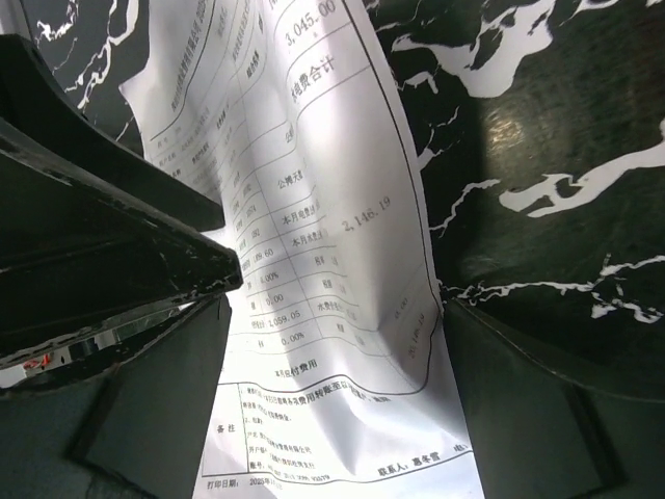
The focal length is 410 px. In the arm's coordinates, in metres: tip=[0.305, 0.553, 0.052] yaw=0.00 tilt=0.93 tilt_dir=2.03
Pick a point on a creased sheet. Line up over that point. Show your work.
Creased sheet: at (333, 313)
Where the gripper would land: (346, 302)
Gap right in the picture ≈ -0.007 m
Gap up in the picture ≈ -0.006 m
Picture right, in the arm's axes = (cos(yaw), sin(yaw)) = (cos(0.00), sin(0.00)) = (1.000, 0.000)
Picture up, in the arm's axes = (-sin(yaw), cos(yaw)) = (0.000, 1.000)
Move = gap right × picture right + gap up × picture up = -0.007 × (1.000, 0.000) + (-0.006) × (0.000, 1.000) = (-0.007, -0.006) m
New position = tip + move = (0.305, 0.553) + (-0.007, -0.006) = (0.298, 0.547) m
Distance to move = √((-0.007)² + (-0.006)²) = 0.009 m
Already lined up (within 0.02 m)? 0.009 < 0.02, so yes
